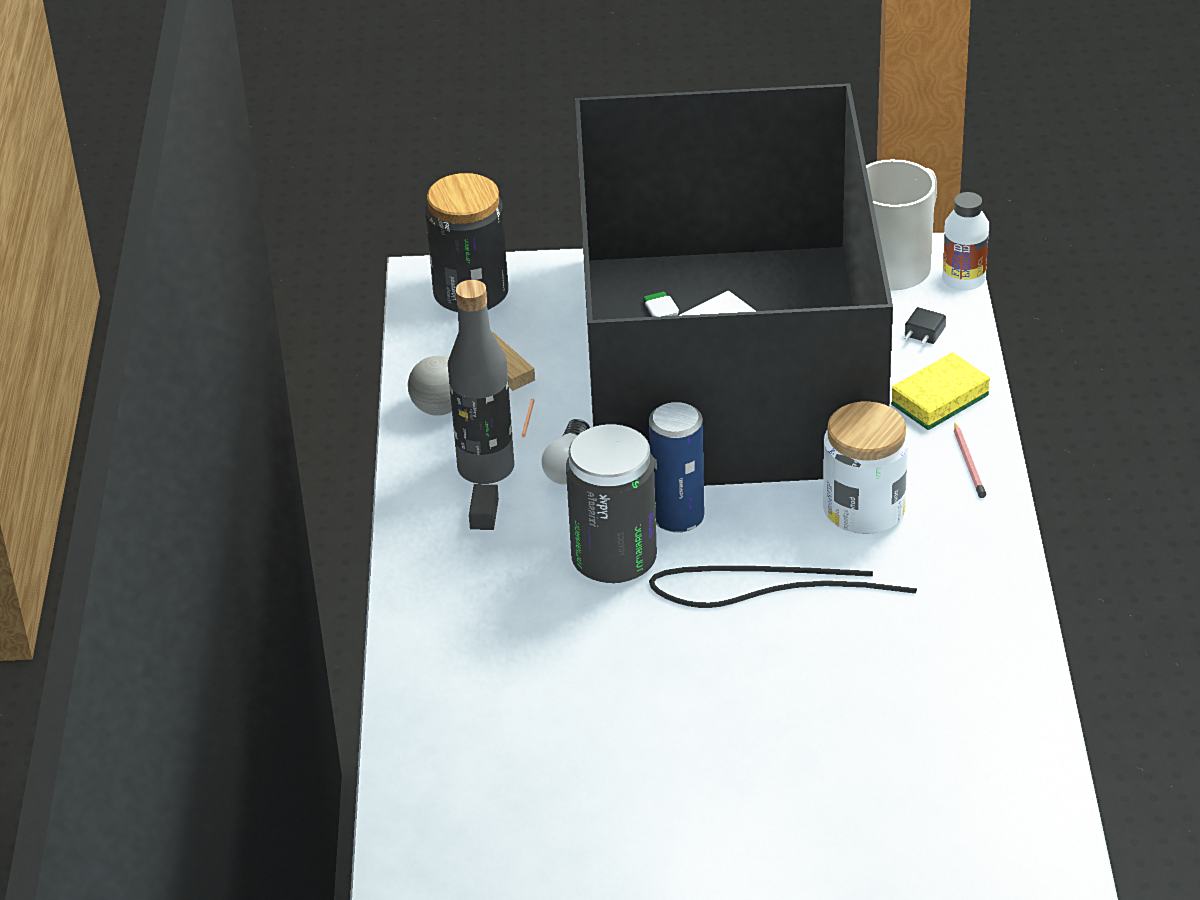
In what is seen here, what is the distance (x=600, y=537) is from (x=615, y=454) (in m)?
0.086

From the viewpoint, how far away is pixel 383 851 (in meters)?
2.528

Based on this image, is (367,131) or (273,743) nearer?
(273,743)

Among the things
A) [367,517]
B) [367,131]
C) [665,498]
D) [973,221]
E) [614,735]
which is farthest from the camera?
[367,131]

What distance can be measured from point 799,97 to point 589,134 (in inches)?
9.18

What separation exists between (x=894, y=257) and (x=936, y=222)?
4.925 ft

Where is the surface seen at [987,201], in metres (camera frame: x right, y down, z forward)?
(0.655, -0.420, 4.740)

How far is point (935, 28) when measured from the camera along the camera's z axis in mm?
4338

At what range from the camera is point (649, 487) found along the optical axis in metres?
2.726

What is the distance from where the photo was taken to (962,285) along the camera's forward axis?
122.91 inches

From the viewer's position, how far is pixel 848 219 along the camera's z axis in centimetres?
310.6

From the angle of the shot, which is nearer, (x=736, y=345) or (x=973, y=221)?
(x=736, y=345)

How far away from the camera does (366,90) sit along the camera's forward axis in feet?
16.645

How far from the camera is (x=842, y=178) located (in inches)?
123.23

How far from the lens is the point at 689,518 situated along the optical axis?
9.265 ft

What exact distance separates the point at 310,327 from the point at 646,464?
1917 mm

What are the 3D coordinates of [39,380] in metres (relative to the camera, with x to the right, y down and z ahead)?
(-0.822, -0.102, 4.110)
